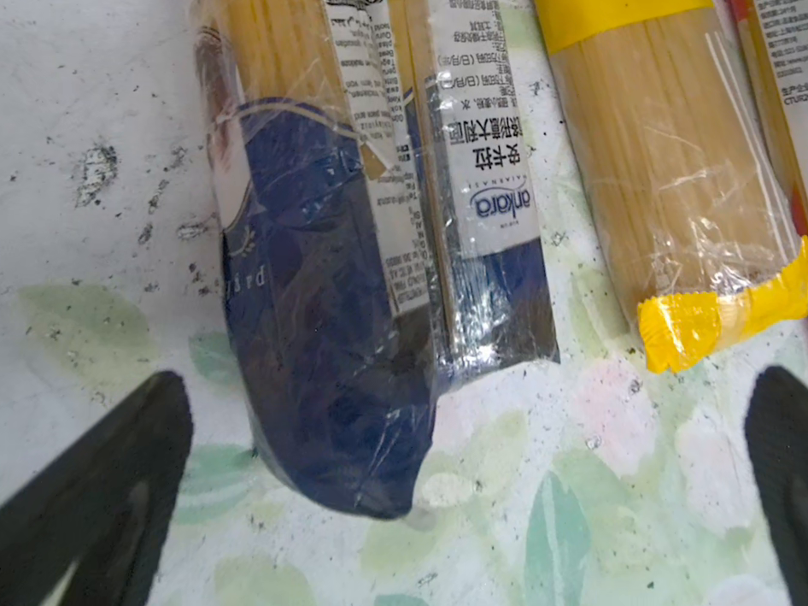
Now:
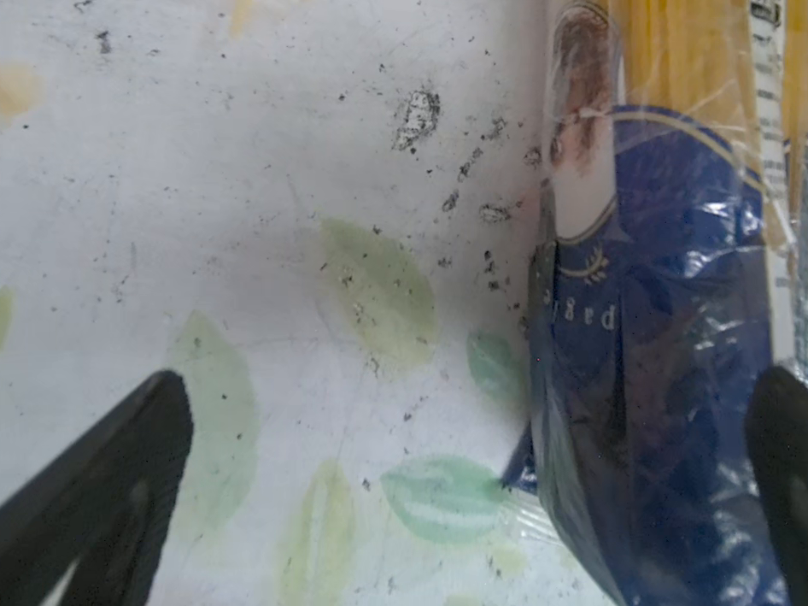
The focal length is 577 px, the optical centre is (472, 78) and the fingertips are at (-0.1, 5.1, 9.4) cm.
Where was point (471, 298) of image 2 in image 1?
[184, 308]
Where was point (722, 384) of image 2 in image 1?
[342, 292]
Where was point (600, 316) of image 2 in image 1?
[256, 278]
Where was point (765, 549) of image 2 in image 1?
[396, 396]
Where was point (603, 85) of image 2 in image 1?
[227, 92]
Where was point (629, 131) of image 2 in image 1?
[250, 123]
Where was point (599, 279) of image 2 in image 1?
[251, 249]
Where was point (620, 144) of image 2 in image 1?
[246, 136]
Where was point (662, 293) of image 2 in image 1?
[294, 241]
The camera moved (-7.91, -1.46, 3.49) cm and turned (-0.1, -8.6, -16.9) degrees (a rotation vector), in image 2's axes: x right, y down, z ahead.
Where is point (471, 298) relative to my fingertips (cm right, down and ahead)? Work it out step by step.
Same point in image 1: (184, 308)
Lens distortion: small
Corrected for the turn = (184, 308) rotated by (0.1, 8.6, 16.9) degrees = (235, 216)
Disparity in x = 235 - 471 = -236 px
Pixels from centre = 235 - 472 = -237 px
Depth = (focal length * move right - pixels from centre * move ahead) / disparity = (577 * (-7.91) - (-237) * 3.49) / (-236) = (-4564.07 - (-827.13)) / (-236) = -3736.94 / (-236) = 15.8 cm
Right of the camera: about 0.0 cm
Down from the camera: about 5.6 cm
From the fingertips = (right, down, depth) - fingertips = (0.0, 5.6, 15.8) - (-0.1, 5.1, 9.4) = (0.1, 0.5, 6.4) cm
Between the fingers? no
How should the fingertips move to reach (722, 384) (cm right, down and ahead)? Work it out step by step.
Same point in image 1: (342, 292)
Lens distortion: small
Corrected for the turn = (342, 292) rotated by (0.1, 8.6, 16.9) degrees = (375, 251)
Disparity in x = 375 - 722 = -347 px
Pixels from centre = 375 - 472 = -97 px
Depth = (focal length * move right - pixels from centre * move ahead) / disparity = (577 * (-7.91) - (-97) * 3.49) / (-347) = (-4564.07 - (-338.53)) / (-347) = -4225.54 / (-347) = 12.2 cm
Right of the camera: about 5.3 cm
Down from the camera: about 6.1 cm
From the fingertips = (right, down, depth) - fingertips = (5.3, 6.1, 12.2) - (-0.1, 5.1, 9.4) = (5.4, 1.0, 2.8) cm
Between the fingers? no
